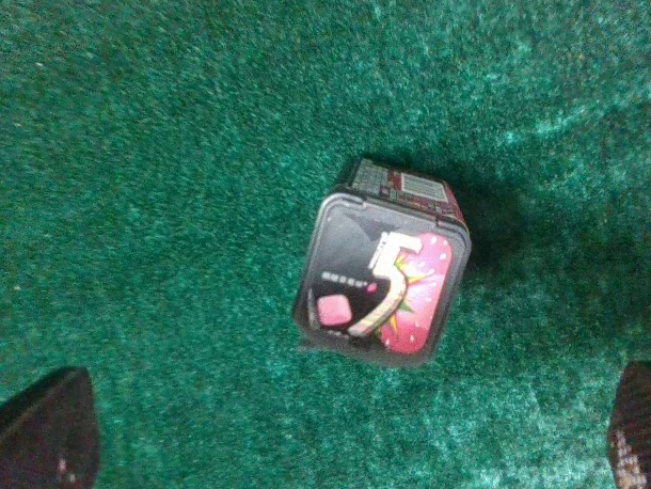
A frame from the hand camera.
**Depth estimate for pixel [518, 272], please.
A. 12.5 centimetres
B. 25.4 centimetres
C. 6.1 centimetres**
B

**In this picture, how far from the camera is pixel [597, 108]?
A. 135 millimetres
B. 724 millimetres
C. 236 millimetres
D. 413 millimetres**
C

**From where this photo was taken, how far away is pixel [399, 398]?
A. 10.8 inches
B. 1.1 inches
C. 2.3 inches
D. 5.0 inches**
A

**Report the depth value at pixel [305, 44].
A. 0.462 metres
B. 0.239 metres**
B

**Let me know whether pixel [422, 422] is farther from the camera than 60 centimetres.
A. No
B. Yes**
A

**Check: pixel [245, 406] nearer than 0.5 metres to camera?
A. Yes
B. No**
A

